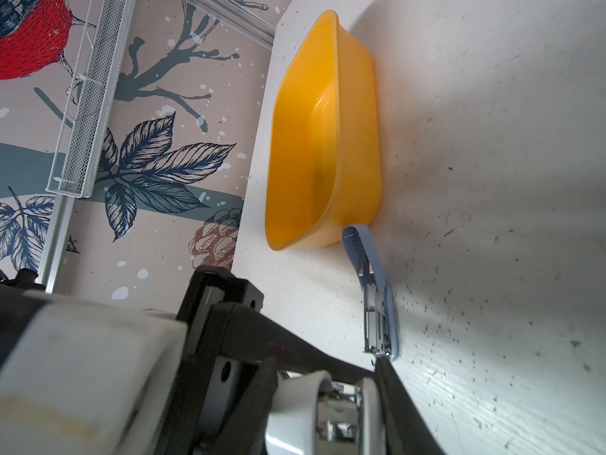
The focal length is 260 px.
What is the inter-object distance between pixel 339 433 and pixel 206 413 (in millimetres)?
58

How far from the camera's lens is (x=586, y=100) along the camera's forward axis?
123 millimetres

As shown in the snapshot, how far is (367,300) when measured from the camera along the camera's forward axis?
0.22 meters

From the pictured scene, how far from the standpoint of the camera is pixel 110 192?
2.154 ft

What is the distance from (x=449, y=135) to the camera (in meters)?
0.19

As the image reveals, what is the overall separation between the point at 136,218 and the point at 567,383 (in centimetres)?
78.9

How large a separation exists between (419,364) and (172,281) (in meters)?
0.69

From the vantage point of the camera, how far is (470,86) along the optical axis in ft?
0.60

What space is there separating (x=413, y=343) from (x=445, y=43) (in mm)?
237

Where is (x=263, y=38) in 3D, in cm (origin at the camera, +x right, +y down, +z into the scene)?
(-11.3, -52.3, 76.0)

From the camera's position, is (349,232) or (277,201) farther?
(277,201)

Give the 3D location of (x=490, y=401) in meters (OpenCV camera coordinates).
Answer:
(0.111, 0.096, 0.143)

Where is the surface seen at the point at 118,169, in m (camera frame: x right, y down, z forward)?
(-0.440, -0.131, 0.659)

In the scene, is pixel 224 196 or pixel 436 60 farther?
pixel 224 196

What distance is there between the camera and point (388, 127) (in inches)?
10.04

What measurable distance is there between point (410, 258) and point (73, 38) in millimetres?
823

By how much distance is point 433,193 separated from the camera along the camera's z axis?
0.646 feet

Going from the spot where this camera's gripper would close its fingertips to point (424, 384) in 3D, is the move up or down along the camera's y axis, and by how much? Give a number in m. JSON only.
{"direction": "down", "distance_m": 0.058}

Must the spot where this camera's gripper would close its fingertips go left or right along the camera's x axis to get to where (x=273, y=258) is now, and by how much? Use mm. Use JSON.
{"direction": "left", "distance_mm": 58}

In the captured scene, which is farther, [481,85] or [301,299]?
[301,299]

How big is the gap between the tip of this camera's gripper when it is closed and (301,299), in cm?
26.6

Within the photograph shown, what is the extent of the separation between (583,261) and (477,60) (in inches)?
5.88

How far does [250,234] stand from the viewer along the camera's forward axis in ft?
2.01

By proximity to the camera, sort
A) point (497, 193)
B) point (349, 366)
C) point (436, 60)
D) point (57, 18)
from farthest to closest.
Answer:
point (57, 18) > point (436, 60) > point (497, 193) > point (349, 366)

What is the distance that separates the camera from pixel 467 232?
0.553 ft

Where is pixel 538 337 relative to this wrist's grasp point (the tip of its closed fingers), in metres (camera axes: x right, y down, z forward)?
(0.119, 0.007, 0.033)

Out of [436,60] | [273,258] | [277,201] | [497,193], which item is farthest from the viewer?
[273,258]
